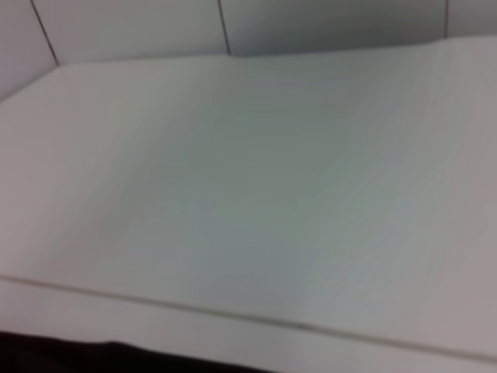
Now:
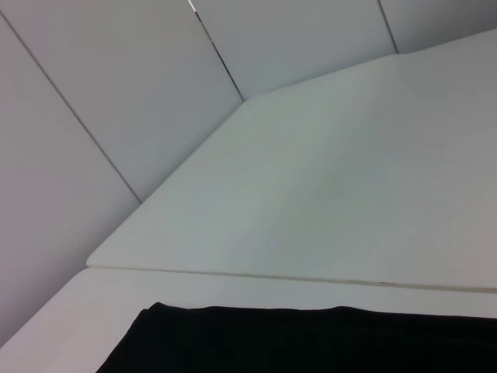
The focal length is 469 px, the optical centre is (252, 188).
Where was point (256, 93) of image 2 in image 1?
[74, 60]
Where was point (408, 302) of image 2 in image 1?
[194, 339]
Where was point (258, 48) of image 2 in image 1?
[82, 9]
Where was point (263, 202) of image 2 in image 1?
[53, 193]
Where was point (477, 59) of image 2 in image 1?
[302, 79]
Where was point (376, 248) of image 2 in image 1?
[172, 268]
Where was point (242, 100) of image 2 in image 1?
[56, 64]
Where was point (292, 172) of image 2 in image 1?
[96, 162]
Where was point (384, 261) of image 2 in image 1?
[178, 285]
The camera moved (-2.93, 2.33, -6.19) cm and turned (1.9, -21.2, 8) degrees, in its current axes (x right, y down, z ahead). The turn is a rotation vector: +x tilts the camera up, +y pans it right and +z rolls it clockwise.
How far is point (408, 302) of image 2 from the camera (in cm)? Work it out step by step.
Match in image 1: (194, 339)
Lens distortion: small
Corrected for the turn = (194, 339) rotated by (-1.9, 21.2, -8) degrees = (394, 356)
Parallax in y = 356 - 302 = 54 px
Pixels from centre = 356 - 188 = 168 px
Depth = (focal length * move down - pixels from centre * move ahead) / parallax = (469 * 2.33 - 168 * (-6.19)) / 54 = (1092.77 - (-1039.92)) / 54 = 2132.69 / 54 = 39.5 cm
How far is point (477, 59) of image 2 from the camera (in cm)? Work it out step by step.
Match in image 1: (302, 79)
Lens distortion: small
Corrected for the turn = (302, 79) rotated by (-1.9, 21.2, -8) degrees = (475, 65)
Parallax in y = 65 - 59 = 6 px, too small to triangulate
Depth ≈ 71.8 cm
